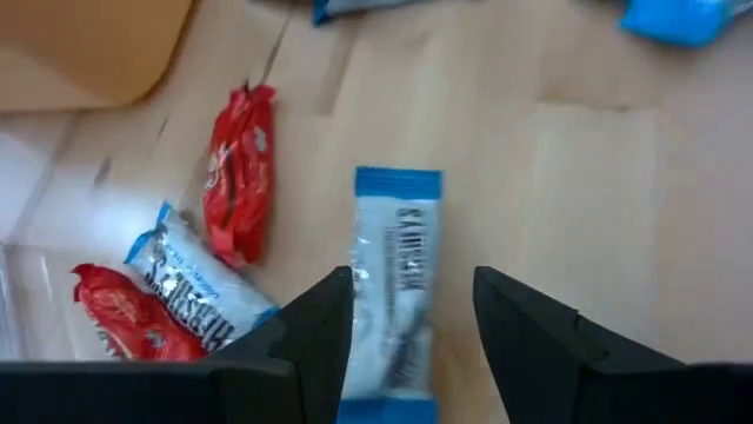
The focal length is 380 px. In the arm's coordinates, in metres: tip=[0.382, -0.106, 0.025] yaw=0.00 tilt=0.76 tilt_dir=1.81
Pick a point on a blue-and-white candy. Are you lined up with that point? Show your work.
Blue-and-white candy: at (395, 273)
Spot straight below the gripper: (423, 293)
Error right in the picture ~ -0.009 m
Error up in the picture ~ 0.007 m
Picture right, in the arm's axes = (cos(yaw), sin(yaw)) = (cos(0.00), sin(0.00)) = (1.000, 0.000)
Picture up, in the arm's axes = (-sin(yaw), cos(yaw)) = (0.000, 1.000)
Move = error right * picture right + error up * picture up = -0.009 * (1.000, 0.000) + 0.007 * (0.000, 1.000) = (-0.009, 0.007) m
New position = tip + move = (0.382, -0.106) + (-0.009, 0.007) = (0.373, -0.099) m
Length of the move = sqrt((-0.009)**2 + 0.007**2) = 0.011 m
Lined up (within 0.02 m)? 0.011 < 0.02, so yes
